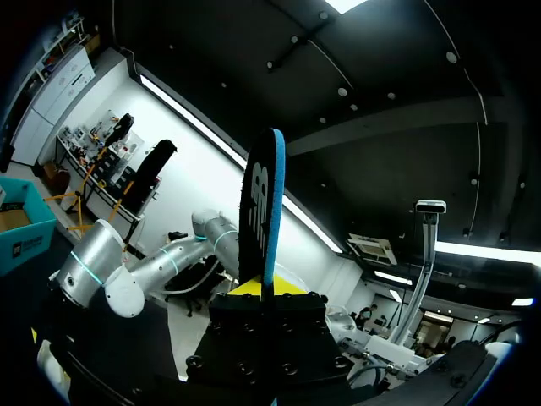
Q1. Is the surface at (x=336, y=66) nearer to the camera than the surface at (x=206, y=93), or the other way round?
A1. surface at (x=336, y=66)

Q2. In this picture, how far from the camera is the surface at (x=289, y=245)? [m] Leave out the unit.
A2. 3.89

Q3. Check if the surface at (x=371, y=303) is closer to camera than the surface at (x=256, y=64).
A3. nope

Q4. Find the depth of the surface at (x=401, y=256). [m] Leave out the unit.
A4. 3.01

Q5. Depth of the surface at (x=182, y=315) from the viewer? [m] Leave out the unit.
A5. 1.95

